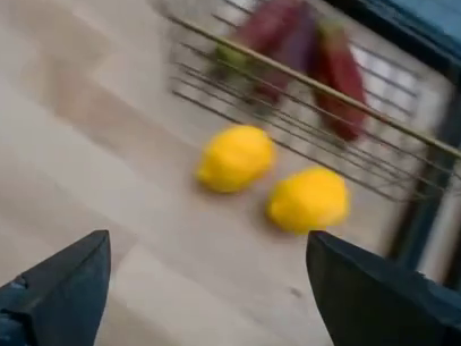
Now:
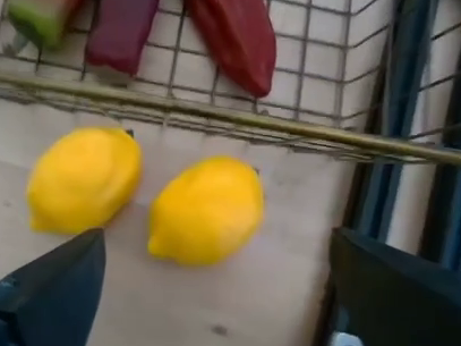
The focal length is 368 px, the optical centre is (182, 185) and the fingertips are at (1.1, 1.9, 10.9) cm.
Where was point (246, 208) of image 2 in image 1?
[340, 201]
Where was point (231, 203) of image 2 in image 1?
[332, 194]
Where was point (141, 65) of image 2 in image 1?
[278, 102]
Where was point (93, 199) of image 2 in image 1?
[246, 166]
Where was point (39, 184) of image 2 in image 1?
[218, 146]
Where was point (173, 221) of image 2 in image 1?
[293, 195]
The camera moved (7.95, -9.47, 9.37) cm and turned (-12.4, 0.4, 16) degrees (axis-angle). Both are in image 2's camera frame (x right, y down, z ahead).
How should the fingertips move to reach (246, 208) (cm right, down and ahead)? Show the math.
In image 1: (340, 201)
Lens distortion: small
With the camera's turn undone = (340, 201) rotated by (12.4, -0.4, -16) degrees = (328, 76)
Shift in y = 76 - 208 = -132 px
Pixels from centre = 76 - 185 = -109 px
Depth = (focal length * move down - pixels from centre * move ahead) / shift = (368 * (-9.47) - (-109) * 9.37) / (-132) = (-3484.96 - (-1021.33)) / (-132) = -2463.63 / (-132) = 18.7 cm
Right of the camera = (x - centre x) * depth / focal length = (246 - 182) * 18.7 / 368 = 3.3 cm
Down from the camera = (y - centre y) * depth / focal length = (208 - 185) * 18.7 / 368 = 1.2 cm
Offset = (right, down, depth) - fingertips = (3.3, 1.2, 18.7) - (1.1, 1.9, 10.9) = (2.2, -0.7, 7.8) cm
Between the fingers? no
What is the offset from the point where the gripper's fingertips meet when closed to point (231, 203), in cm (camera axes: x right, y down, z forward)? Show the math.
In image 1: (332, 194)
Lens distortion: small
With the camera's turn undone = (332, 194) rotated by (12.4, -0.4, -16) degrees = (319, 72)
Shift in y = 72 - 203 = -131 px
Pixels from centre = 72 - 185 = -113 px
Depth = (focal length * move down - pixels from centre * move ahead) / shift = (368 * (-9.47) - (-113) * 9.37) / (-131) = (-3484.96 - (-1058.81)) / (-131) = -2426.15 / (-131) = 18.5 cm
Right of the camera = (x - centre x) * depth / focal length = (231 - 182) * 18.5 / 368 = 2.5 cm
Down from the camera = (y - centre y) * depth / focal length = (203 - 185) * 18.5 / 368 = 0.9 cm
Offset = (right, down, depth) - fingertips = (2.5, 0.9, 18.5) - (1.1, 1.9, 10.9) = (1.4, -1.0, 7.6) cm
Between the fingers? no
